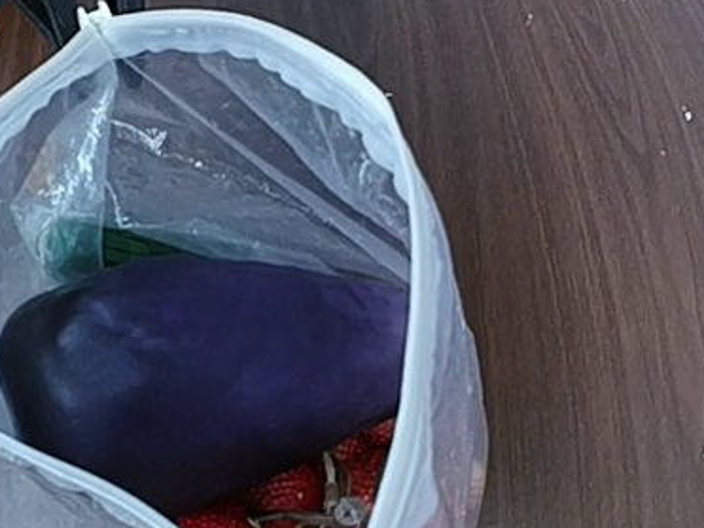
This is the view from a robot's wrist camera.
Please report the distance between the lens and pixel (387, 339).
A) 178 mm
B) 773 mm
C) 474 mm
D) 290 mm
A
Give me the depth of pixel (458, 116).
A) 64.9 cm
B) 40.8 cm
B
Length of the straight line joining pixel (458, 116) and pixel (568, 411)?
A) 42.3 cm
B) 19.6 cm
B
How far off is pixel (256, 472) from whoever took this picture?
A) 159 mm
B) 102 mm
A
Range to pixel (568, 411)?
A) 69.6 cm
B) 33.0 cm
B
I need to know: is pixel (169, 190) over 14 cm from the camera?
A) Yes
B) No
A
